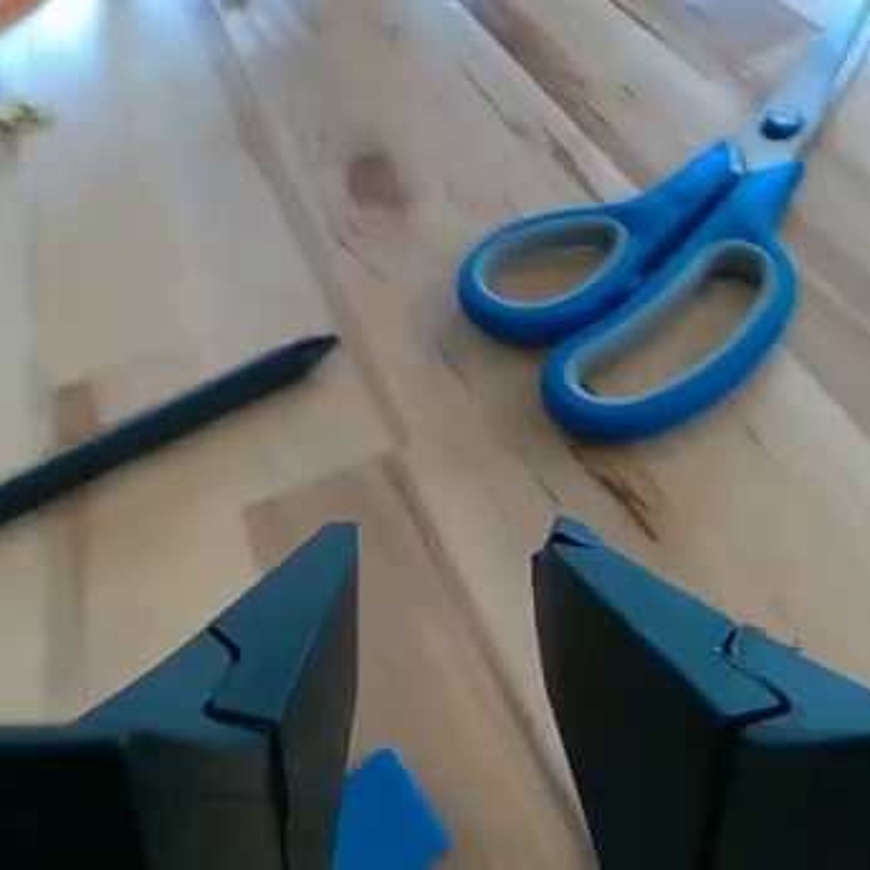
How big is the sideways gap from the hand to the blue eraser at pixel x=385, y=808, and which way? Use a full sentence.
Seen from the wrist camera, the blue eraser at pixel x=385, y=808 is offset from the fingertips by 1.0 centimetres to the left.
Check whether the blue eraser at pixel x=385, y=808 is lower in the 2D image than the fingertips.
Yes.
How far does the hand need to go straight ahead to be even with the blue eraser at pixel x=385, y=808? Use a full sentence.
The axial distance from the jaws to the blue eraser at pixel x=385, y=808 is 1.5 centimetres.
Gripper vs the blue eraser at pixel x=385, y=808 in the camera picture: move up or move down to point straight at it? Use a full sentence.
Going by the hand-eye camera, the hand must shift toward the blue eraser at pixel x=385, y=808 down.
